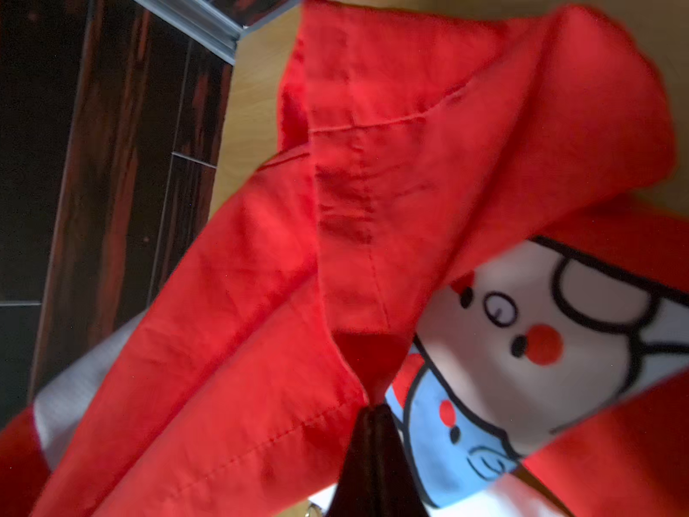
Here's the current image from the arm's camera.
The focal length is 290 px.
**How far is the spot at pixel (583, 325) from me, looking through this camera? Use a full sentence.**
The spot at pixel (583, 325) appears at a camera distance of 105 millimetres.

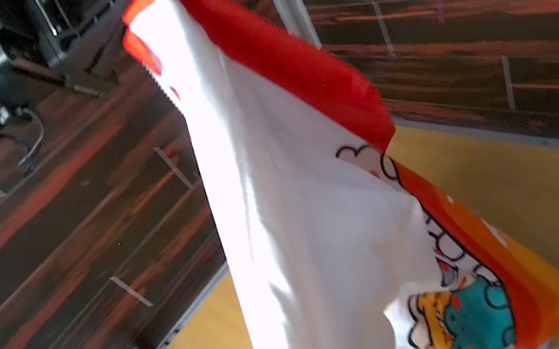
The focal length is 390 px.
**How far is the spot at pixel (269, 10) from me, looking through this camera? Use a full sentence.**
The spot at pixel (269, 10) appears at a camera distance of 920 millimetres.

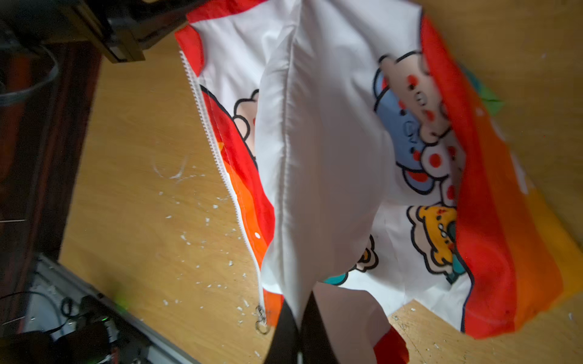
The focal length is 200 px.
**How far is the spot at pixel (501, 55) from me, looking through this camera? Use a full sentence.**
The spot at pixel (501, 55) appears at a camera distance of 215 millimetres.

